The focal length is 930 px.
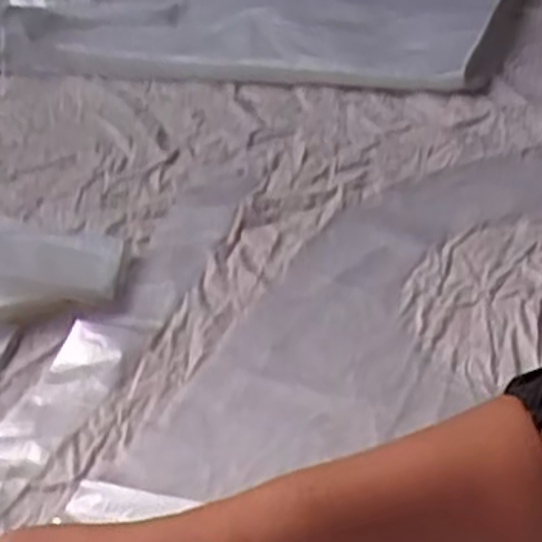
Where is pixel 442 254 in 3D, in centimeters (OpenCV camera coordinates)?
(11.1, -1.1, 59.8)

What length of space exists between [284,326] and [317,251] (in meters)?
0.081

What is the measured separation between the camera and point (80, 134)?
0.805m

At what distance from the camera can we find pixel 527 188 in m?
0.643

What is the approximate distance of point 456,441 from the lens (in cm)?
31.6

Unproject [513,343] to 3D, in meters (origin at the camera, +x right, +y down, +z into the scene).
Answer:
(0.134, 0.040, 0.506)

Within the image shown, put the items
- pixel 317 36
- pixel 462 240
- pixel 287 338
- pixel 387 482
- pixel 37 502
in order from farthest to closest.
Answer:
1. pixel 317 36
2. pixel 462 240
3. pixel 287 338
4. pixel 37 502
5. pixel 387 482

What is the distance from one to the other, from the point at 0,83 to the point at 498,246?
20.58 inches

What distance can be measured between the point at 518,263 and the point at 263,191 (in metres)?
0.204

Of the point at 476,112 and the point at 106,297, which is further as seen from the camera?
the point at 476,112

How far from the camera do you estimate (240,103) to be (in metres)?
0.809

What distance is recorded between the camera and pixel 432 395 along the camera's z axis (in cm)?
48.3

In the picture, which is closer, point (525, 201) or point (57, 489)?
point (57, 489)

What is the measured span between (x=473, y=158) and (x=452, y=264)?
0.131 metres

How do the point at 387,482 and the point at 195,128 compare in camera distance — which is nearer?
the point at 387,482

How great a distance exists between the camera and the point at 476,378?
0.489 meters

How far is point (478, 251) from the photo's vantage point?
1.930 feet

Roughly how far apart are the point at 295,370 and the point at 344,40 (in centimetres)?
41.6

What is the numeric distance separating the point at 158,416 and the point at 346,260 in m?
0.171

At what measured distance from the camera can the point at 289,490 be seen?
1.009 feet

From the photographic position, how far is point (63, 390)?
525 mm

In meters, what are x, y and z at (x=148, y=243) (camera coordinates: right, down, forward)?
(-0.084, -0.019, 0.643)

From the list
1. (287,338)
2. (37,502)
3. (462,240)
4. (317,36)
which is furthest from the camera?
(317,36)
